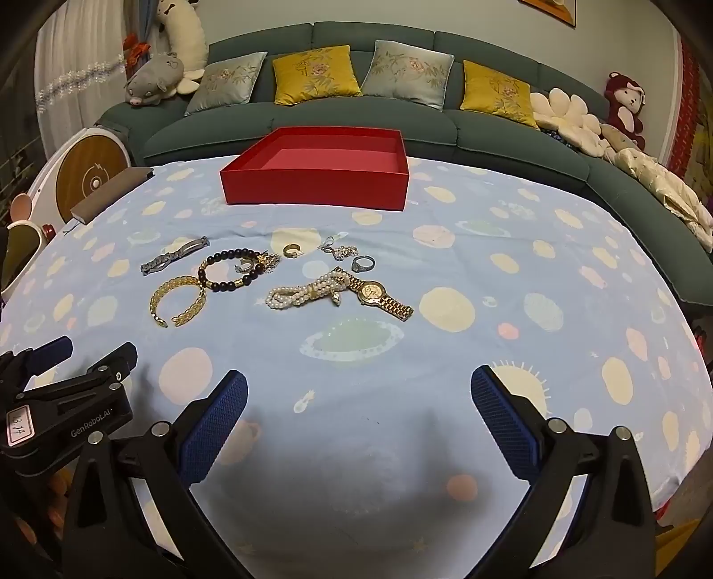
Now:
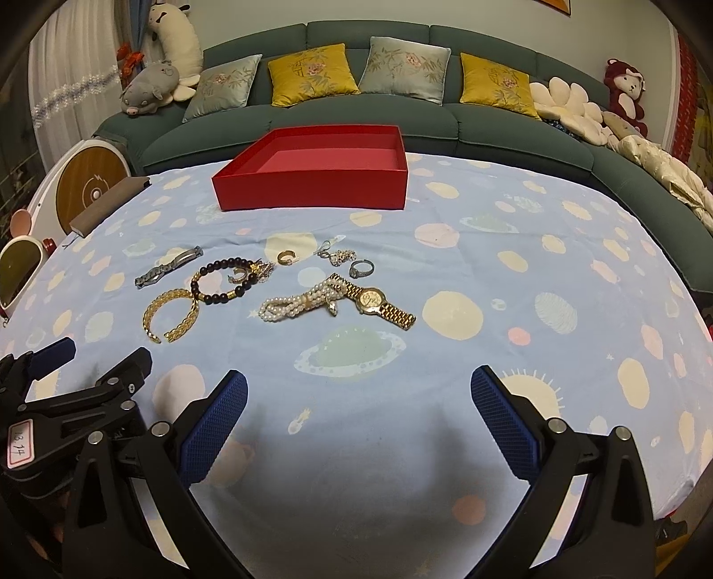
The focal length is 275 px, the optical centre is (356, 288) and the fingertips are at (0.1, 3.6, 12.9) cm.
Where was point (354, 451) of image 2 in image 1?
[353, 430]
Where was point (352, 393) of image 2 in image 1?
[354, 377]
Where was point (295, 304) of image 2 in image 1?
[301, 294]
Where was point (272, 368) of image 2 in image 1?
[278, 352]
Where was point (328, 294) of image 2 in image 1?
[332, 285]
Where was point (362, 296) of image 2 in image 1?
[364, 288]
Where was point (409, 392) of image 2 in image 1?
[406, 377]
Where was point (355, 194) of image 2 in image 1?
[357, 194]
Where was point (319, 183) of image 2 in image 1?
[324, 182]
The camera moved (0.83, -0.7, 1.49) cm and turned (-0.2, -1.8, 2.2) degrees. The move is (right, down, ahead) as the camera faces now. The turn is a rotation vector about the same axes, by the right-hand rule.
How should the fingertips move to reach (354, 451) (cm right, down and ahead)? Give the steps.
Same point in image 1: (353, 430)
Lens distortion: too large to triangulate
Estimated depth: about 13.4 cm
Right of the camera: about -0.1 cm
Down from the camera: about 9.1 cm
From the fingertips = (right, down, depth) - fingertips = (-0.1, 9.1, 13.4) - (0.1, 3.6, 12.9) = (-0.2, 5.5, 0.5) cm
Between the fingers? no
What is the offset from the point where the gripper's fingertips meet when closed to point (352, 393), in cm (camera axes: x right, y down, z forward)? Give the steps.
Same point in image 1: (354, 377)
Lens distortion: too large to triangulate
Estimated depth: about 16.0 cm
Right of the camera: about -0.2 cm
Down from the camera: about 6.4 cm
From the fingertips = (right, down, depth) - fingertips = (-0.2, 6.4, 16.0) - (0.1, 3.6, 12.9) = (-0.3, 2.8, 3.1) cm
Between the fingers? no
